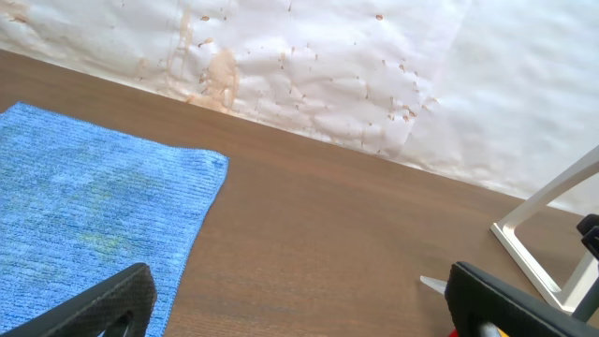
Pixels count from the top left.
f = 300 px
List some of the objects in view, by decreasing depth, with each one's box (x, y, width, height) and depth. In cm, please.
white metal stand: [491, 146, 108, 168]; 38.4 cm
blue cloth: [0, 103, 228, 234]; 30.9 cm

